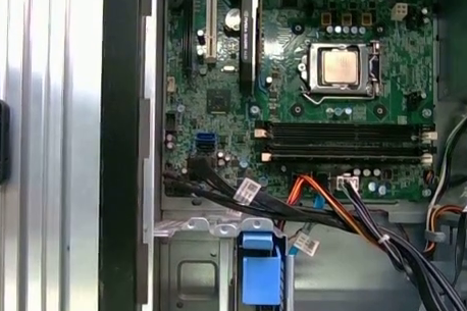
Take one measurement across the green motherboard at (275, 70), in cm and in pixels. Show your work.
True size ≈ 24.3 cm
Edge pixels: (166, 69), (433, 73)
Size in the image = √((433 − 166)² + (73 − 69)²) = 267 px
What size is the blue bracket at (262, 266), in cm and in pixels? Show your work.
True size ≈ 3.9 cm
Edge pixels: (262, 232), (262, 304)
Size in the image = 304 − 232 = 72 px
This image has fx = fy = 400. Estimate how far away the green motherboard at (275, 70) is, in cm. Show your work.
Distance = focal length × true size ÷ size in the image = 400 × 24.3 ÷ 267 = 36.4 cm
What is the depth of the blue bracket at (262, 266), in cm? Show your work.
Distance = focal length × true size ÷ size in the image = 400 × 3.9 ÷ 72 = 21.7 cm
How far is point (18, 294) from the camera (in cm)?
37.5
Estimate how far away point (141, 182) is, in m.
0.209
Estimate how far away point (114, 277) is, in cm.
20.4
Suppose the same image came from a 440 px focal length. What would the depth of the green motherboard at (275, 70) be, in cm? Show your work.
Distance = focal length × true size ÷ size in the image = 440 × 24.3 ÷ 267 = 40.0 cm
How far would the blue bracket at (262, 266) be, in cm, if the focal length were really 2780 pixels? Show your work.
Distance = focal length × true size ÷ size in the image = 2780 × 3.9 ÷ 72 = 150.6 cm
